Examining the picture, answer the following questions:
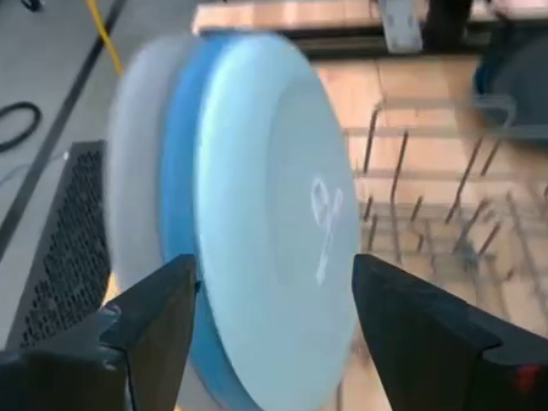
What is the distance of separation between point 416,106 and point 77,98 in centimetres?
170.8

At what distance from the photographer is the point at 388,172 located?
0.493 metres

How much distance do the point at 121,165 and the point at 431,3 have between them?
1.820ft

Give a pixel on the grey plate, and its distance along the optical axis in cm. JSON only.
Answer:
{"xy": [134, 200], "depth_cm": 16.4}

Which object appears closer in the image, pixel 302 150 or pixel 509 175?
pixel 302 150

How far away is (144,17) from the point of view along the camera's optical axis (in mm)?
2151

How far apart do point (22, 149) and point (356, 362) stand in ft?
5.755

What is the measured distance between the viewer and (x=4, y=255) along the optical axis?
1332mm

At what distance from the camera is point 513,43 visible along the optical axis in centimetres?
53.5

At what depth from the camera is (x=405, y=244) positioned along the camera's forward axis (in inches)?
17.14

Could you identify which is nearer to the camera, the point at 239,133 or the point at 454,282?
the point at 239,133

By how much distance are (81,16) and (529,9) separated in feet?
7.656

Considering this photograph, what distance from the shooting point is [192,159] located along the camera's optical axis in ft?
0.528

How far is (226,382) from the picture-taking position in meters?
0.161

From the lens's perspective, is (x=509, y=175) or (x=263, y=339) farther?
(x=509, y=175)

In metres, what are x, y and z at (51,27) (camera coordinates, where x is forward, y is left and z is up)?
(2.170, 1.282, 1.029)

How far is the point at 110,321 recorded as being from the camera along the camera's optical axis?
6.6 centimetres

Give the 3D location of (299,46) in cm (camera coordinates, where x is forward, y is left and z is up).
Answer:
(63.0, -4.0, 25.2)
